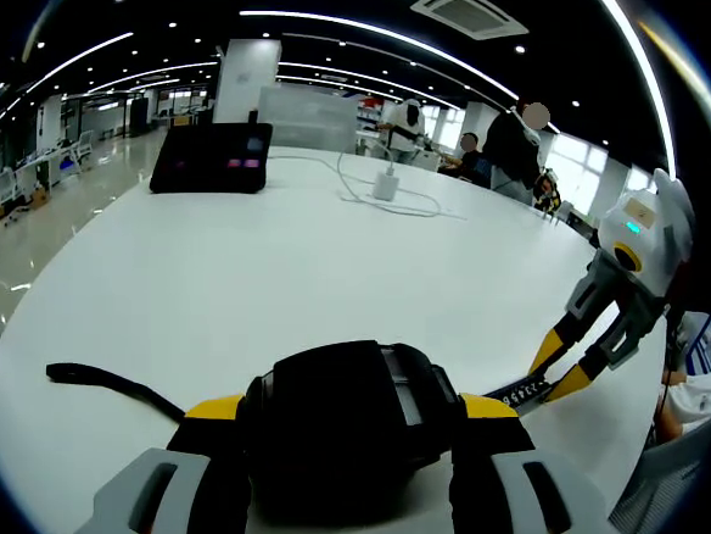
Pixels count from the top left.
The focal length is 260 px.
Input: Of the tape measure case at pixel (341,452) and the spot at (268,74), is the latter farther from the camera? True or false?
Output: true
Input: Has the spot at (423,174) got more than 2000 millimeters of space between it and the camera? True or false?
Output: false
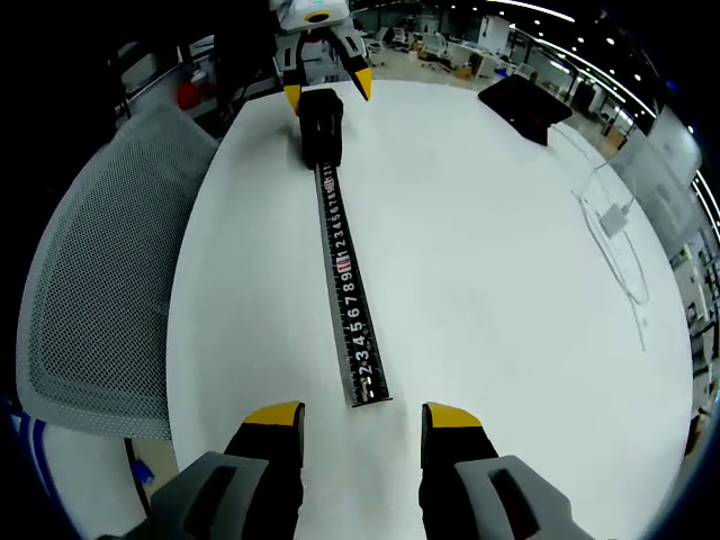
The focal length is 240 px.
Input: Of the case at pixel (321,123) and the blade at pixel (343,282), is the latter farther from the camera? True or false?
Output: false
Input: Has the spot at (441,380) got more than 80 millimeters of space between it and the camera? True or false?
Output: true
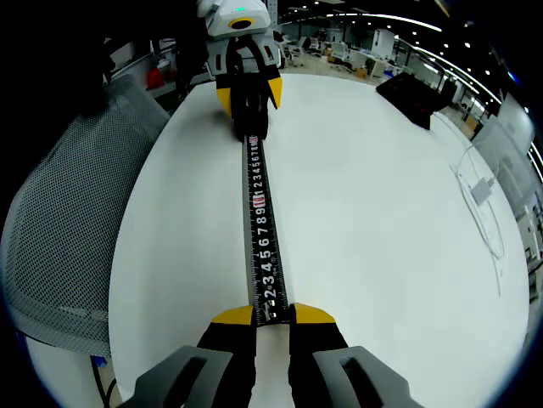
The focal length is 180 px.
Input: Of the spot at (386,104) and the black tape measure case at pixel (247,101), is the latter farther from the camera? True or false?
Output: false
Input: Has the spot at (164,123) got more than 200 millimeters of space between it and the camera? True or false?
Output: true
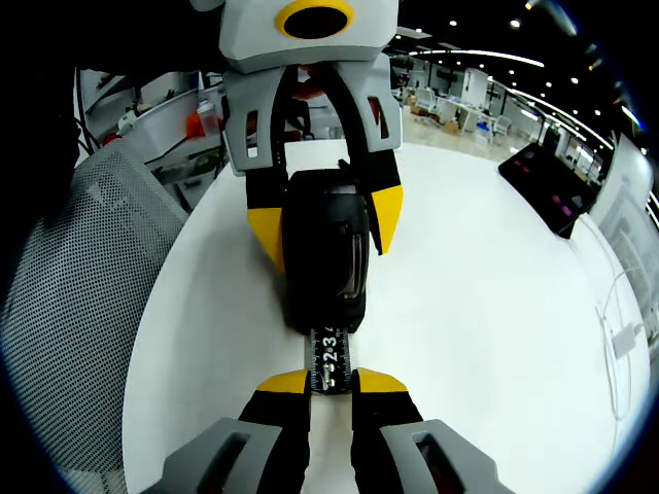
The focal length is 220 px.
Input: Of the spot at (462,415) and the spot at (172,346), is the latter farther from the camera? True or false?
Output: true
Input: Has the blade at pixel (330,360) got more than 60 millimeters of space between it and the camera? True or false?
Output: true
